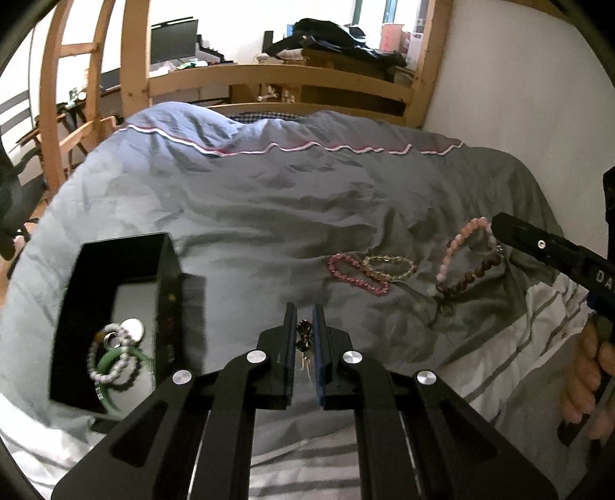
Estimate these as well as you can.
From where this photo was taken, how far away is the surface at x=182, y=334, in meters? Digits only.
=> 0.202
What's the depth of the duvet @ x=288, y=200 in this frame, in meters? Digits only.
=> 0.333
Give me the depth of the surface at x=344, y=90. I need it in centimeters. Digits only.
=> 75.4
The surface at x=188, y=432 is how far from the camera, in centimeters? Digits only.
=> 4.9
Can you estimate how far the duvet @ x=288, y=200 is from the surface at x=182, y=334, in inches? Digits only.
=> 8.9
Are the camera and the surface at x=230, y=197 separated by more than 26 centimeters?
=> Yep
